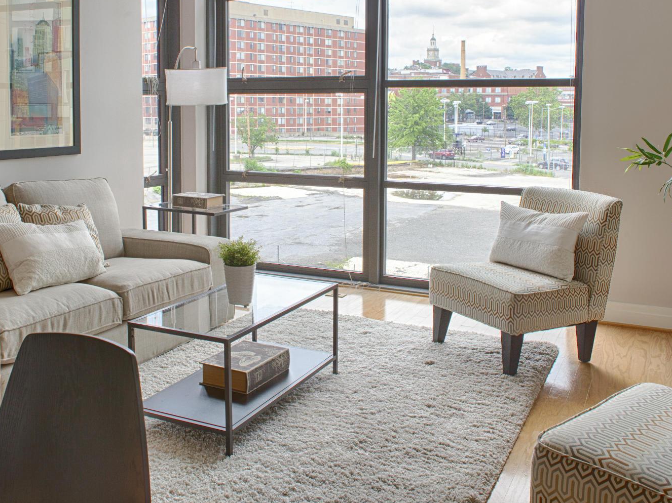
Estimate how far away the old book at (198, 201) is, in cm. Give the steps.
Edges: (171, 198), (224, 201)
True size ≈ 33.9 cm
Size in the image = √((224 - 171)² + (201 - 198)²) = 53 px
Focal length ≈ 690 px
Depth = focal length × true size / size in the image = 690 × 33.9 / 53 = 441.3 cm
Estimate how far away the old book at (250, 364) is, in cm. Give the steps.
Edges: (202, 360), (283, 372)
True size ≈ 33.5 cm
Size in the image = √((283 - 202)² + (372 - 360)²) = 82 px
Depth = focal length × true size / size in the image = 690 × 33.5 / 82 = 281.9 cm
